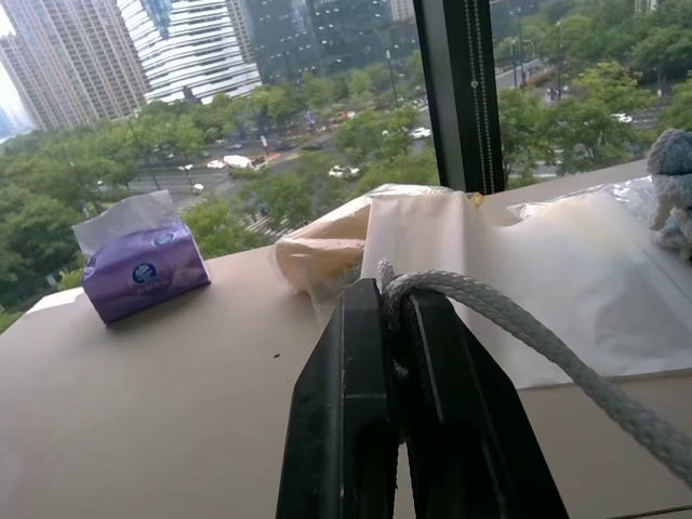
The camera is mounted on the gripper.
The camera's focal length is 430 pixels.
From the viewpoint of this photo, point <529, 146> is 117.2cm away.
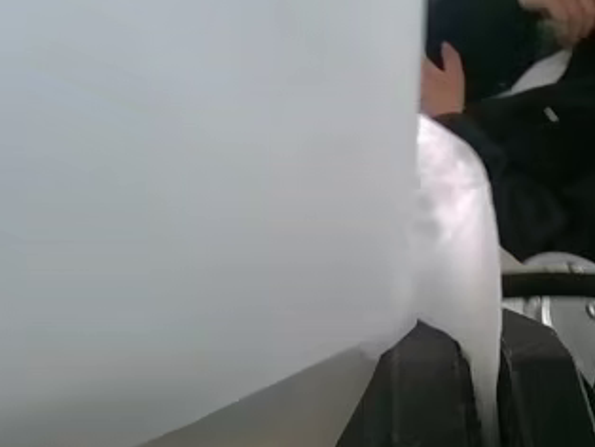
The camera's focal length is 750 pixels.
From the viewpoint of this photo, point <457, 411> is 6.9cm away.
